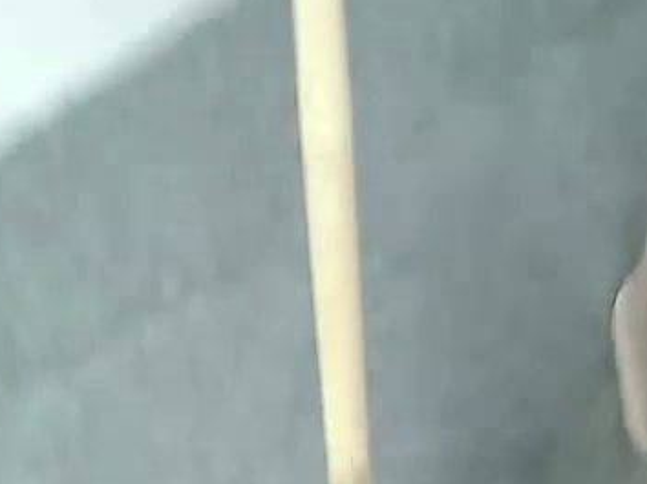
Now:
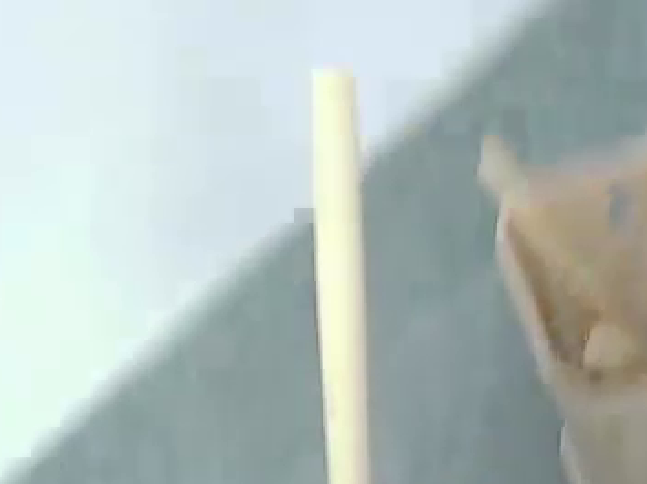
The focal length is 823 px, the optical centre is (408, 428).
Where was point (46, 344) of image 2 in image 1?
out of view
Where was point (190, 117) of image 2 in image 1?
out of view
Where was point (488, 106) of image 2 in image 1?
out of view
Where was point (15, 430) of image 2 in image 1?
out of view
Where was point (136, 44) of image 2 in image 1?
out of view
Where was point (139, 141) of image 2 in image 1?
out of view
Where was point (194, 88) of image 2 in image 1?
out of view
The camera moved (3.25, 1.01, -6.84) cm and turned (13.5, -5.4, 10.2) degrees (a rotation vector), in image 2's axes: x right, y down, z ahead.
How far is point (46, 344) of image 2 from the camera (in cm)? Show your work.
Same point in image 1: out of view, so can't triangulate
Depth ≈ 43.2 cm
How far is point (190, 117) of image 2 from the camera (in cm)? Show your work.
Same point in image 1: out of view, so can't triangulate
Depth ≈ 40.6 cm
